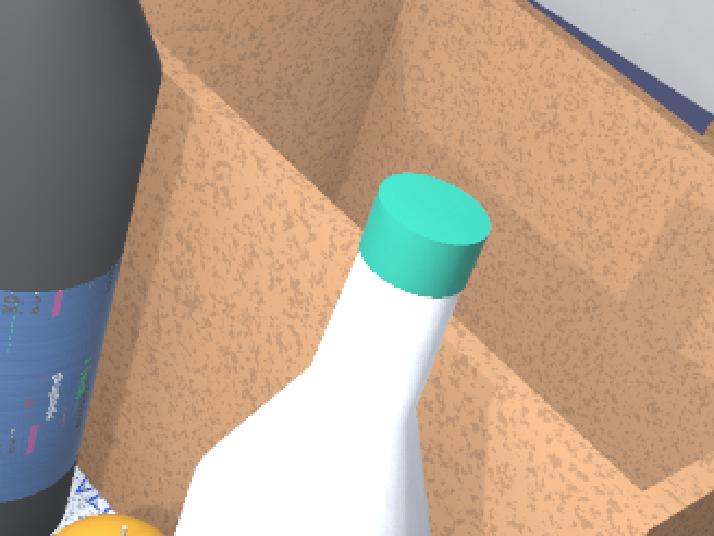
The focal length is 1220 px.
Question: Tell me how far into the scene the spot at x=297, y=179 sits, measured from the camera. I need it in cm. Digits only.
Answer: 46.2

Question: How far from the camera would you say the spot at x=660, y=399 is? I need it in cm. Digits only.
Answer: 65.1

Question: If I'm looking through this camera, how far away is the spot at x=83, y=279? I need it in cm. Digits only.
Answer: 48.1

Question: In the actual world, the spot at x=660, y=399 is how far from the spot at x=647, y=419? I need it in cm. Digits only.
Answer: 1.6

